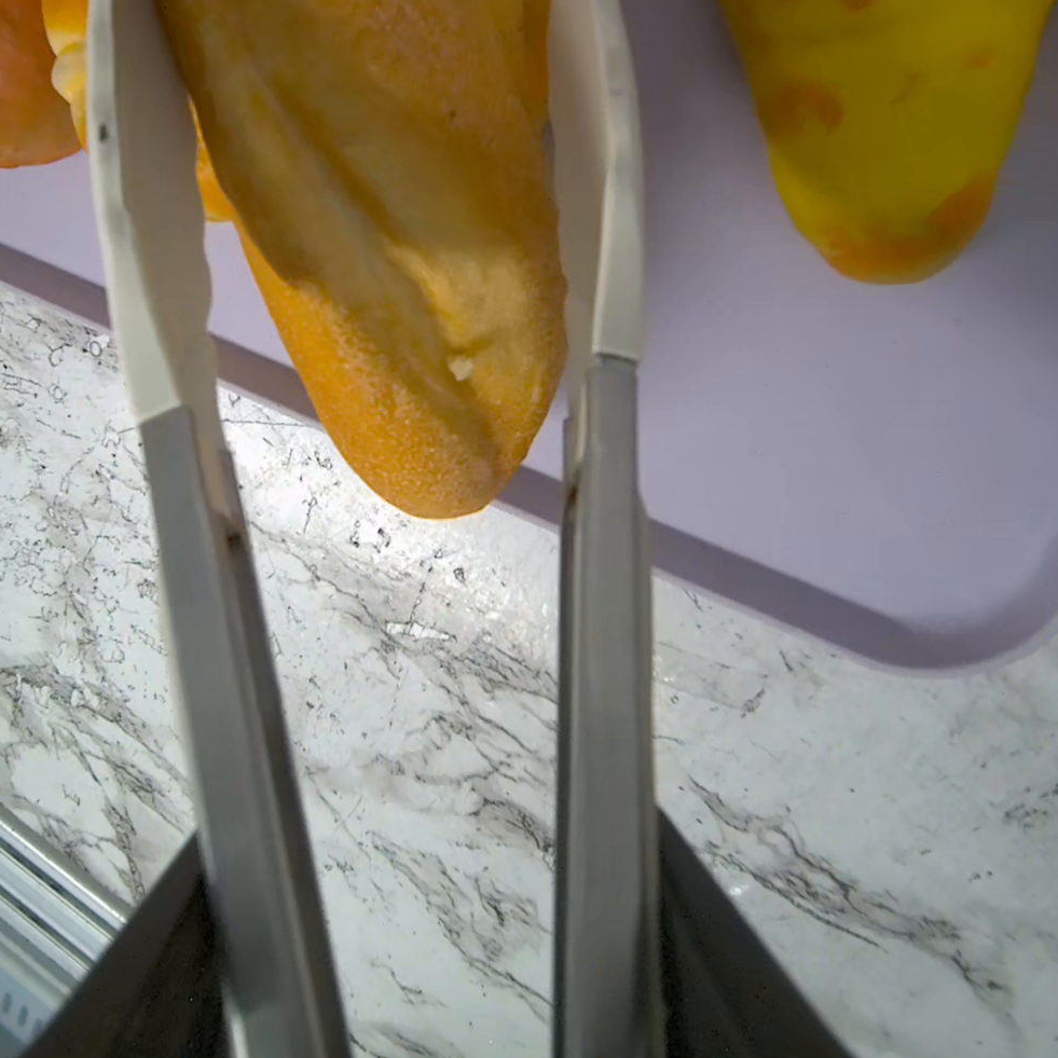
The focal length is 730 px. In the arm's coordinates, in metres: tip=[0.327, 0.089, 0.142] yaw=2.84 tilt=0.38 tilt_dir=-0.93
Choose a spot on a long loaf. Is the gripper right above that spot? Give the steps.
Long loaf: at (366, 148)
Going straight down, the gripper lands at: (432, 849)
Gap right in the picture ≈ -0.025 m
Gap up in the picture ≈ 0.087 m
Picture right, in the arm's axes = (cos(yaw), sin(yaw)) = (cos(2.84), sin(2.84)) = (-0.955, 0.297)
Picture up, in the arm's axes = (-sin(yaw), cos(yaw)) = (-0.297, -0.955)
Move = gap right × picture right + gap up × picture up = -0.025 × (-0.955, 0.297) + 0.087 × (-0.297, -0.955) = (-0.002, -0.091) m
Target = tip + move = (0.327, 0.089) + (-0.002, -0.091) = (0.325, -0.002) m
Distance to move = √((-0.002)² + (-0.091)²) = 0.091 m
Lined up (within 0.02 m)? 0.091 ≥ 0.02, so no
